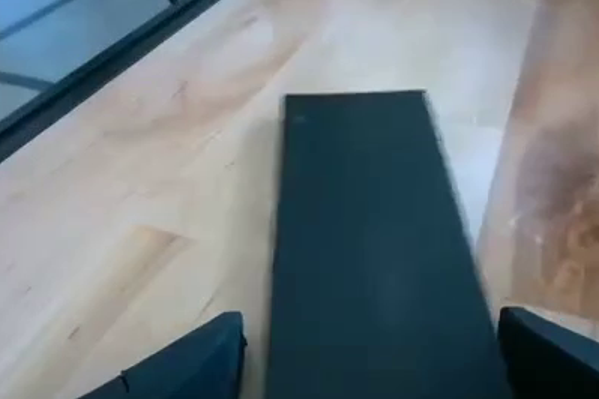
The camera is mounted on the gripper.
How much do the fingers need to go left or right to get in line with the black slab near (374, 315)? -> left by 0.004 m
